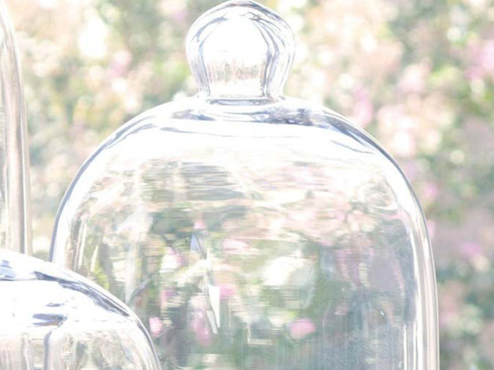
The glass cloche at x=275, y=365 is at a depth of 111.8 centimeters.
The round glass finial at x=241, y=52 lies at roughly 110.0 centimeters from the camera.
